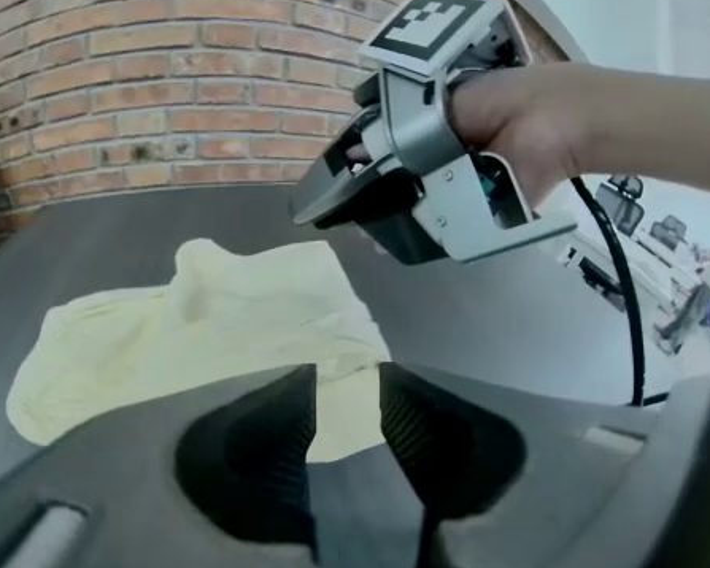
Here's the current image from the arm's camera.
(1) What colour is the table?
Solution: The table is dark grey.
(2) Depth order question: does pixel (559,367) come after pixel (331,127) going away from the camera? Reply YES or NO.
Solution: NO
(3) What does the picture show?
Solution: A wrist or gripper camera view shows a pale yellow cloth on a dark grey table, with a hand holding another gripper device above it and a brick wall behind.
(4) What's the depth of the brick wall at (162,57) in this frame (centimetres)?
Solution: 26.2 centimeters
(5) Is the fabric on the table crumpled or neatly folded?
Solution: Crumpled
